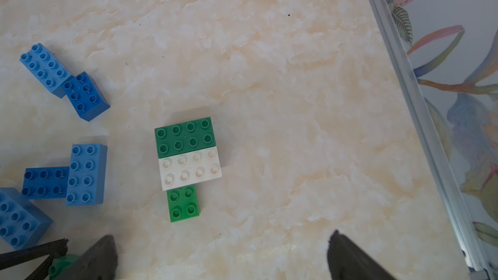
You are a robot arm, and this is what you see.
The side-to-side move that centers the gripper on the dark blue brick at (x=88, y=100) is 17 cm left.
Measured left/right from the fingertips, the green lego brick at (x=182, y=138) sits 5 cm left.
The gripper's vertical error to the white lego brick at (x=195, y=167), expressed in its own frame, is 5 cm down.
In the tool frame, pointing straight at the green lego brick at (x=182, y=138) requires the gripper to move down.
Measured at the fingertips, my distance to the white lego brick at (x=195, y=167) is 15 cm.
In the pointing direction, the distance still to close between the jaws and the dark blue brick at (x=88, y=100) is 19 cm.
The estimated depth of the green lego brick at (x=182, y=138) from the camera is 25 cm.
